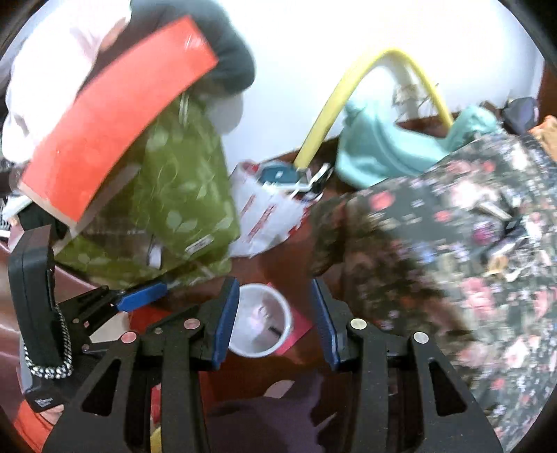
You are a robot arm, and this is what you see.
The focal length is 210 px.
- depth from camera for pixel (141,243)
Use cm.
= 39
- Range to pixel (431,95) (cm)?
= 59
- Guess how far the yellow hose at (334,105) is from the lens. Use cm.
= 67
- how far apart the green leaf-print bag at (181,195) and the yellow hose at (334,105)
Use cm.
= 66
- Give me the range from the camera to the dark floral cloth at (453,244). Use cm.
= 18
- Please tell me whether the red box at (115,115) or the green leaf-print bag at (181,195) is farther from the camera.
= green leaf-print bag
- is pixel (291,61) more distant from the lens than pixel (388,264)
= yes
